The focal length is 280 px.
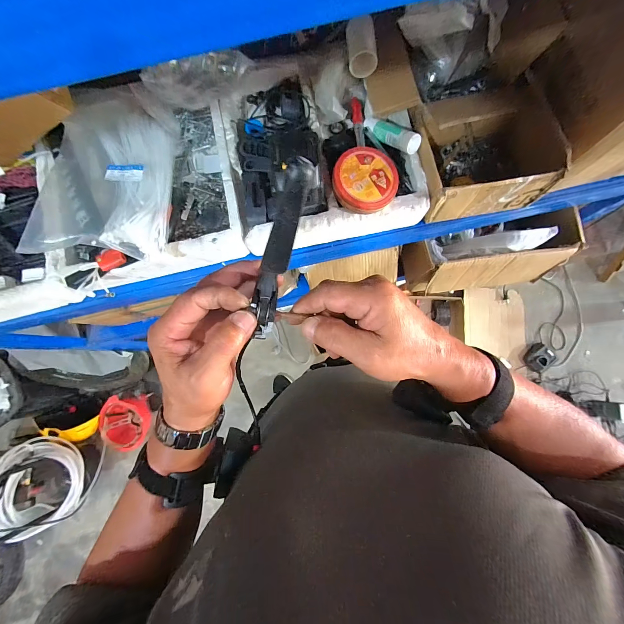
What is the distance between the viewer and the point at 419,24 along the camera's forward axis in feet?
1.399

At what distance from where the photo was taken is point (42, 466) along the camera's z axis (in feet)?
3.354

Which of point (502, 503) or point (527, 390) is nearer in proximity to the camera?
point (502, 503)

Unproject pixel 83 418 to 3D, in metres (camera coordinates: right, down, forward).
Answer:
(-1.021, 0.474, 1.270)

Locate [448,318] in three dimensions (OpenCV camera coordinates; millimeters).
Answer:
(620, 31, 1297)

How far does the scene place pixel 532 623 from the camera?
0.418 ft

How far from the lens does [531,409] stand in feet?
0.827

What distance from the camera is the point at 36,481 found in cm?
100.3

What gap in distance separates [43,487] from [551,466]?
148.4 centimetres

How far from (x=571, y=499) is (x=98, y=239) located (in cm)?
61.1

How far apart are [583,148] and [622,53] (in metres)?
0.107

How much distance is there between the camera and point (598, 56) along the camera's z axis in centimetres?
36.1

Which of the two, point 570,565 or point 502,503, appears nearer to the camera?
point 570,565

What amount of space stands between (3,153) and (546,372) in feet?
5.928

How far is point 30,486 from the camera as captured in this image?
98.5 cm

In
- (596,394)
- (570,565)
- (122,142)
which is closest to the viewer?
(570,565)

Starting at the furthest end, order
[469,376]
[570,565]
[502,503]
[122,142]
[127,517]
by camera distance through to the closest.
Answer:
[122,142]
[127,517]
[469,376]
[502,503]
[570,565]

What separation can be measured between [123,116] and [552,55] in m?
0.684

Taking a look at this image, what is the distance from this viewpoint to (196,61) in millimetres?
437

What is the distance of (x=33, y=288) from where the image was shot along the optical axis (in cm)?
47.3

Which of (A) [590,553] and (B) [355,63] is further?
(B) [355,63]

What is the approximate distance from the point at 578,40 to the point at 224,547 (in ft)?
2.230

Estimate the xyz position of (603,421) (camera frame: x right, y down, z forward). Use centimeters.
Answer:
(121.1, 45.5, 118.1)
